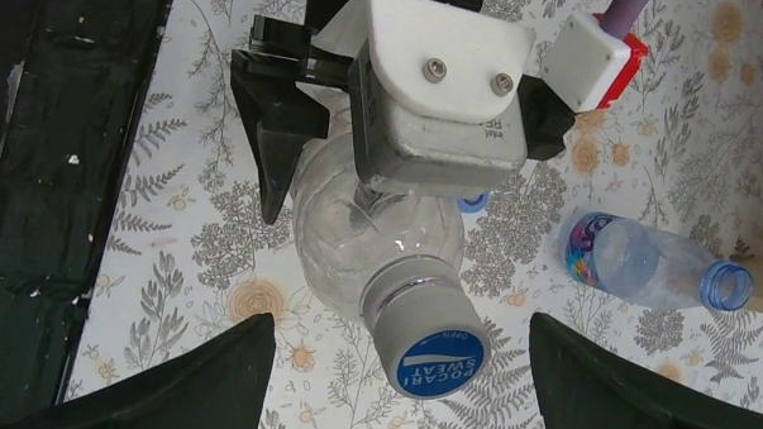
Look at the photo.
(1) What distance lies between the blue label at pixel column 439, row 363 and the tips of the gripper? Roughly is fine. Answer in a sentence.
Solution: Right now, the blue label at pixel column 439, row 363 is 2 cm from the gripper tips.
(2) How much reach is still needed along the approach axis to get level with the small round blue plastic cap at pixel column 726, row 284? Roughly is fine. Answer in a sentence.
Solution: Moving straight along its axis, the tool tip reaches the level of the small round blue plastic cap at pixel column 726, row 284 after 10 cm.
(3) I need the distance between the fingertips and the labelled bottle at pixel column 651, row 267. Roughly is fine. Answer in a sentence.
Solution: Measured from the fingertips, the labelled bottle at pixel column 651, row 267 is 26 cm away.
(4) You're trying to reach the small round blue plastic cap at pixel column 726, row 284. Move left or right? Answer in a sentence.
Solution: Measured against the claw, the small round blue plastic cap at pixel column 726, row 284 lies right.
